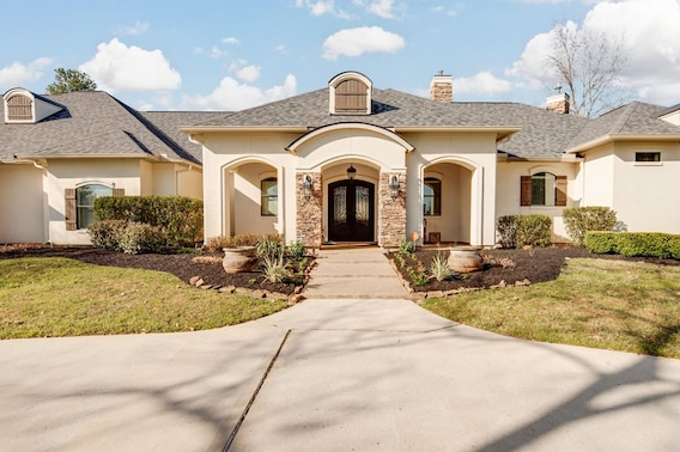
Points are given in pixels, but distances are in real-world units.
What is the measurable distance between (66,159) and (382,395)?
51.6ft

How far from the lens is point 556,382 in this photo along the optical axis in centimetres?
381

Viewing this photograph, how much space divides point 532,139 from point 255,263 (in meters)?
13.4

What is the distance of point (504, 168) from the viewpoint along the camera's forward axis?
51.5 ft

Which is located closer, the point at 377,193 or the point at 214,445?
the point at 214,445

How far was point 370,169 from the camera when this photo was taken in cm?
1510

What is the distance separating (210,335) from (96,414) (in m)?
2.14

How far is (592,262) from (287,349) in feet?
29.1

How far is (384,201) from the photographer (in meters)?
12.8

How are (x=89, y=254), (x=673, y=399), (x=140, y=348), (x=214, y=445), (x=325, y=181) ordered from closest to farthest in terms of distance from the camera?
(x=214, y=445) → (x=673, y=399) → (x=140, y=348) → (x=89, y=254) → (x=325, y=181)

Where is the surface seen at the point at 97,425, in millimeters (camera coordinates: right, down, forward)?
(-1888, 1554, 3098)

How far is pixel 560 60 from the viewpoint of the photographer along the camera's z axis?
28.3 m

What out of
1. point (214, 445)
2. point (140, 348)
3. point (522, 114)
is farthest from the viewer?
point (522, 114)

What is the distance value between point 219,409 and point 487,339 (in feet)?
11.4

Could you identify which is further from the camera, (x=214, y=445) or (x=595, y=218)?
(x=595, y=218)

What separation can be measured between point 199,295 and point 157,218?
23.4 feet

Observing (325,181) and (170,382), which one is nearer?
(170,382)

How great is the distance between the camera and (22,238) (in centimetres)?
1560

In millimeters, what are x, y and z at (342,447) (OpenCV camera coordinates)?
(22, 1562, 2759)

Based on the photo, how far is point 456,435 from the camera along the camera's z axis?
2.90 m

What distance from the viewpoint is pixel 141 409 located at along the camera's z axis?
131 inches

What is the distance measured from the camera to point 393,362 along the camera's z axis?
433 centimetres

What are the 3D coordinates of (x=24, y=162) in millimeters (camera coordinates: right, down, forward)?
(-11825, -2395, 15231)
